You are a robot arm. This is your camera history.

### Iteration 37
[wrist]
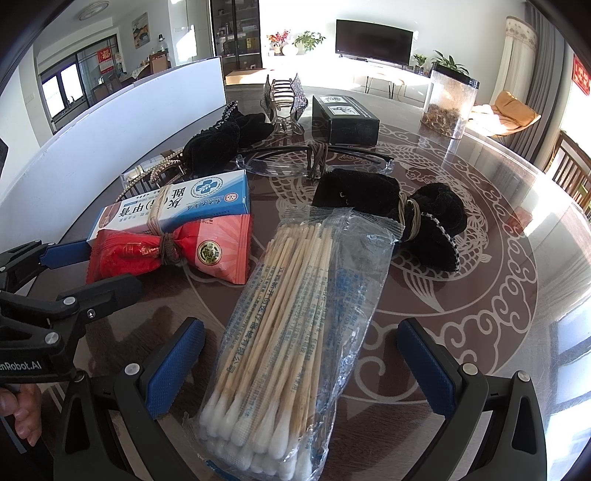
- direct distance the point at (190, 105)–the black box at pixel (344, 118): 24.3cm
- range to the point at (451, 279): 12.5cm
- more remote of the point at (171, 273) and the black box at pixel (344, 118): the black box at pixel (344, 118)

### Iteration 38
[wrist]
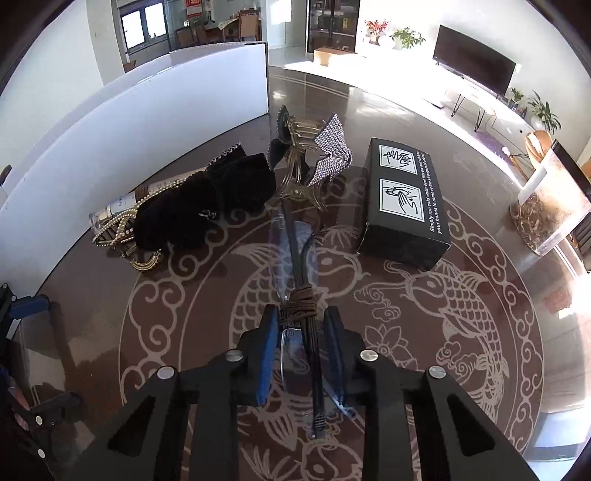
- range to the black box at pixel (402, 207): 13.7cm
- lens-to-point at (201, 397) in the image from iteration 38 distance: 5.6cm
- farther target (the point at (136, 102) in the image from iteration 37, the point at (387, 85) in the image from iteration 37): the point at (387, 85) in the image from iteration 37
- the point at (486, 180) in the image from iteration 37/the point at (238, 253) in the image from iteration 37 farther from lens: the point at (486, 180) in the image from iteration 37
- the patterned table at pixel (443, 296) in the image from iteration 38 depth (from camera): 14.3cm
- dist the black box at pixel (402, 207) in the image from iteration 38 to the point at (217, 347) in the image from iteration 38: 14.9cm
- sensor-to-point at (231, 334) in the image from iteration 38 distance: 13.1cm
